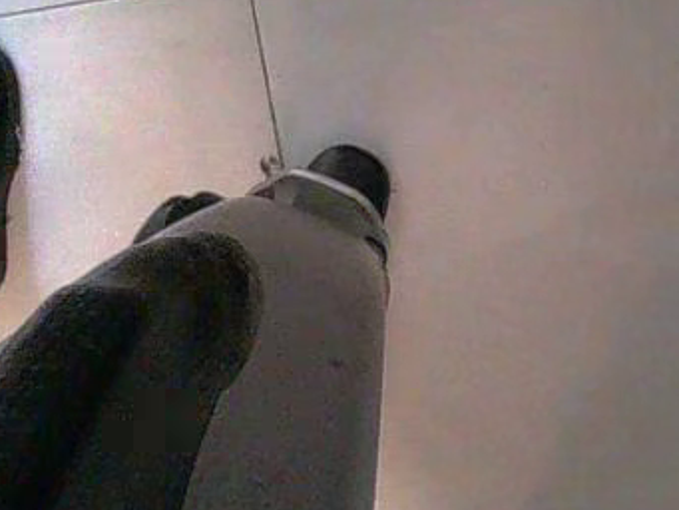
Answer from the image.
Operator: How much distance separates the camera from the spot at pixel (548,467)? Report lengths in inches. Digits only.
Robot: 24.7
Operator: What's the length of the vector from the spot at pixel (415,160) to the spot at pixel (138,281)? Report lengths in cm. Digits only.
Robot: 52.3
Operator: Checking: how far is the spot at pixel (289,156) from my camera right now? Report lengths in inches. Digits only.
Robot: 23.6
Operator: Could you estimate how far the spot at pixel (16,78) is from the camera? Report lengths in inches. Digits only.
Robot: 23.8
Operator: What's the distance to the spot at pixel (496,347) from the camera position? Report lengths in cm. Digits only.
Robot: 61.6
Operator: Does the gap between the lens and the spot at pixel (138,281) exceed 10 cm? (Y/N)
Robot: N
